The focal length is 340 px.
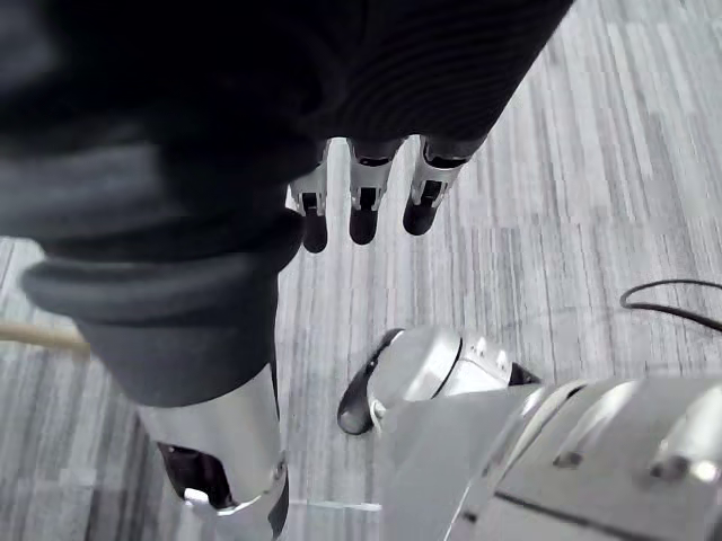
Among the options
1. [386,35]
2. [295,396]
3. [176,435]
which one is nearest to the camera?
[386,35]

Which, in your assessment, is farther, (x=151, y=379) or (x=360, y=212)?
(x=360, y=212)

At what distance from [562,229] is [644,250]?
14.6 cm

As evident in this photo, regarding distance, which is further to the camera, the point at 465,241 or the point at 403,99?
the point at 465,241

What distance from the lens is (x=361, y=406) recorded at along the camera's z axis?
0.558 meters

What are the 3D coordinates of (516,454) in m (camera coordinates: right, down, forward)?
(0.070, 0.072, 0.144)

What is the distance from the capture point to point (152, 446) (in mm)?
576

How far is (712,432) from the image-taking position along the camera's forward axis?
0.296ft

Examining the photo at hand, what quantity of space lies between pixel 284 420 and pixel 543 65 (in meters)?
0.921

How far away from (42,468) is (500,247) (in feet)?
2.970

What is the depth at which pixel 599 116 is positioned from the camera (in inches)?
27.91

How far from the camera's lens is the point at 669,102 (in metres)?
0.705

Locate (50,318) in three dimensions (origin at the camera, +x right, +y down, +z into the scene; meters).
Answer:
(-0.601, 0.068, 0.681)

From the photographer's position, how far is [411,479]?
215 mm

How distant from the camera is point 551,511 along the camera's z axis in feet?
0.372

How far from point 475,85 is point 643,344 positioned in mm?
705

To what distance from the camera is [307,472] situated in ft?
1.796

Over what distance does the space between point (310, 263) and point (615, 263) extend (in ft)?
1.832

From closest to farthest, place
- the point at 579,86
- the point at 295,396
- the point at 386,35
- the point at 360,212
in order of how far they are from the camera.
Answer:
1. the point at 386,35
2. the point at 360,212
3. the point at 295,396
4. the point at 579,86

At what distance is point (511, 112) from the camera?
73.2cm

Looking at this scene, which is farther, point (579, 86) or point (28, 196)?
point (579, 86)

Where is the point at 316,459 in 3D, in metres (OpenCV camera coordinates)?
(-0.055, 0.283, 0.552)

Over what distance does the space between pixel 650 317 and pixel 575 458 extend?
2.084ft
